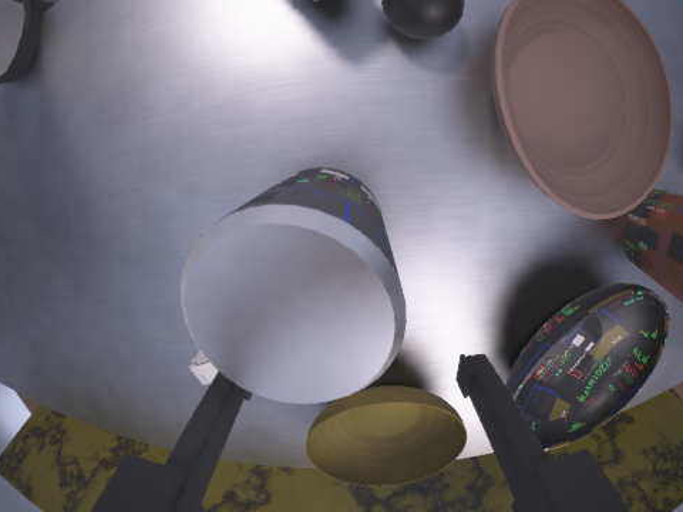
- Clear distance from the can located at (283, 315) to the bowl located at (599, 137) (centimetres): 7.5
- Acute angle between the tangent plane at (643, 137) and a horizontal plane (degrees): 56
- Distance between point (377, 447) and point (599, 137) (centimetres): 32.3
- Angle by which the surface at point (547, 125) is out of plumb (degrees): 90
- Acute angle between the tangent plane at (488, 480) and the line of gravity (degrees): 0
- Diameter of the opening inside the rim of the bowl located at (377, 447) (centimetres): 12.9
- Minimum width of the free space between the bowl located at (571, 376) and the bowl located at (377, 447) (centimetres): 2.9
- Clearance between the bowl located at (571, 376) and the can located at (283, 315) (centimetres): 12.0
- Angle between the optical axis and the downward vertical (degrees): 22
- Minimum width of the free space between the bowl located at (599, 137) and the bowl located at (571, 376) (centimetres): 5.4
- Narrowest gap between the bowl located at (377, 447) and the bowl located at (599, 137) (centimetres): 15.1
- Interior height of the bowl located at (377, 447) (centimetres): 4.0
